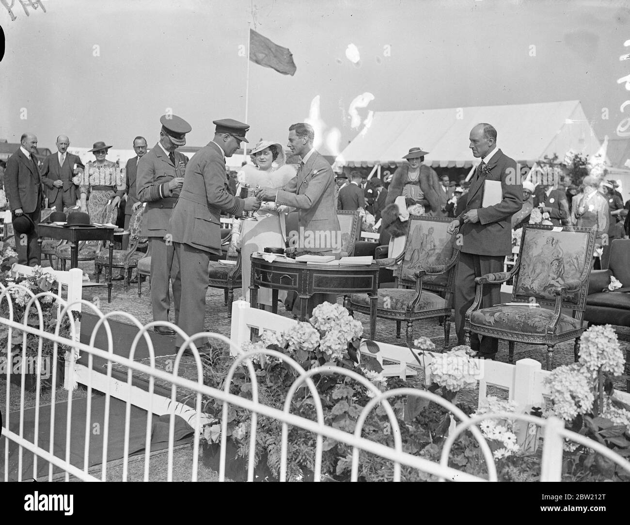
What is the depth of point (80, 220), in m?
7.254
